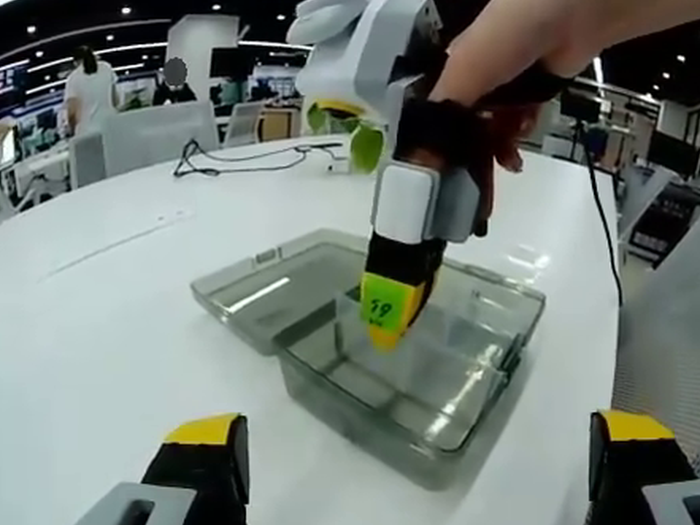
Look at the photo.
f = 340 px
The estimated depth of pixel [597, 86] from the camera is 3975 millimetres.
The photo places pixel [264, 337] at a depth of 205 millimetres.
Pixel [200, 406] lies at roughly 186 millimetres from the camera.
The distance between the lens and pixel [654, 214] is 1865 millimetres.
